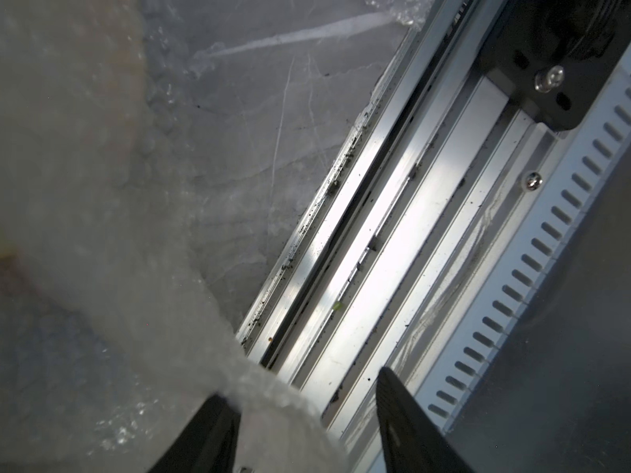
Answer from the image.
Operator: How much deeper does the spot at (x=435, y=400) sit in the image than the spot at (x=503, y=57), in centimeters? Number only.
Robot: 4.2
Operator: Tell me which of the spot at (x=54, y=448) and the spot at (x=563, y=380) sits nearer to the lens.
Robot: spot at (x=54, y=448)
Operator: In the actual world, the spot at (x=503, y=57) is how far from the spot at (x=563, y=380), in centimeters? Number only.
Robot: 20.8
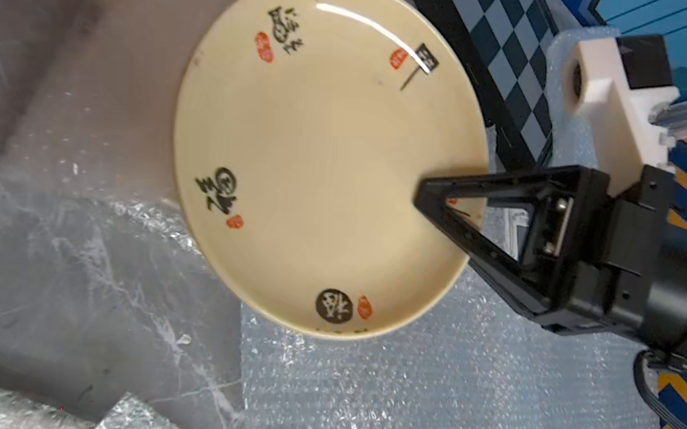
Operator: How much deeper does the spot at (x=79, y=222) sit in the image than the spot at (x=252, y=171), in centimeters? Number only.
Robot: 6.8
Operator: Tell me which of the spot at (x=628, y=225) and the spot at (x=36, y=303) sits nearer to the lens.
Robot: spot at (x=628, y=225)
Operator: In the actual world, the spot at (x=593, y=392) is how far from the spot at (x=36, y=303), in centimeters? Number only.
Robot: 58.4
